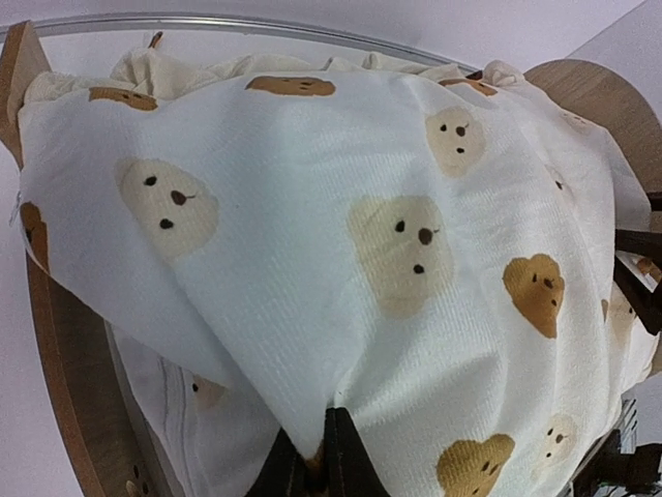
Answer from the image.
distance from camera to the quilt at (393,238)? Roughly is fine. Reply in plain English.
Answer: From where the picture was taken, the quilt at (393,238) is about 12 cm away.
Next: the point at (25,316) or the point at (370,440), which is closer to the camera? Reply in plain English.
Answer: In the depth comparison of the point at (25,316) and the point at (370,440), the closer one is the point at (370,440).
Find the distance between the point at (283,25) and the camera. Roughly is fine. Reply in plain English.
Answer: The point at (283,25) has a depth from the camera of 41 cm.
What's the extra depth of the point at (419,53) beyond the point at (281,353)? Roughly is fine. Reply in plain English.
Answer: In this image, the point at (419,53) is behind the point at (281,353) by roughly 43 cm.
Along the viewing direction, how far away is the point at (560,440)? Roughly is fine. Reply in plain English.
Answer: The point at (560,440) has a depth from the camera of 13 cm.
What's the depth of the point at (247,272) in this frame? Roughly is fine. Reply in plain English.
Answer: The distance from the camera to the point at (247,272) is 10 cm.
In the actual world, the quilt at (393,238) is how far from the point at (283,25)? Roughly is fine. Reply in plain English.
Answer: Between the quilt at (393,238) and the point at (283,25), the distance is 41 cm.
